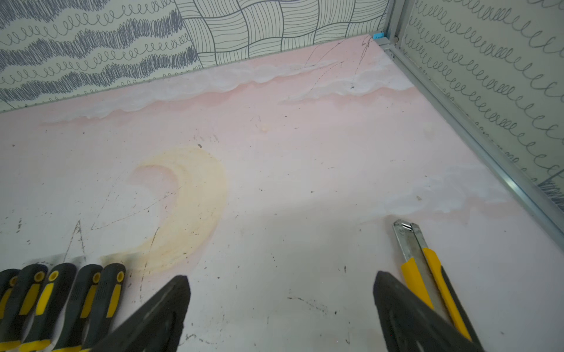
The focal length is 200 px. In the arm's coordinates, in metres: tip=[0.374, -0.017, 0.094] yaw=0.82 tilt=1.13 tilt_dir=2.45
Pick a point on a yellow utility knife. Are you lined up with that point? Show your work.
Yellow utility knife: at (427, 268)
Going straight down, the gripper lands at: (291, 306)
Gap right in the image ≈ 0.103 m
Gap up in the image ≈ 0.020 m
Image right, in the arm's axes = (cos(yaw), sin(yaw)) = (cos(0.82), sin(0.82)) = (0.682, 0.731)
Image up, in the arm's axes = (-sin(yaw), cos(yaw)) = (-0.731, 0.682)
Move = gap right × image right + gap up × image up = 0.103 × (0.682, 0.731) + 0.020 × (-0.731, 0.682) = (0.056, 0.089) m
New position = tip + move = (0.374, -0.017) + (0.056, 0.089) = (0.430, 0.072) m
Distance to move = √(0.056² + 0.089²) = 0.105 m
Lined up (within 0.02 m)? 0.105 ≥ 0.02, so no
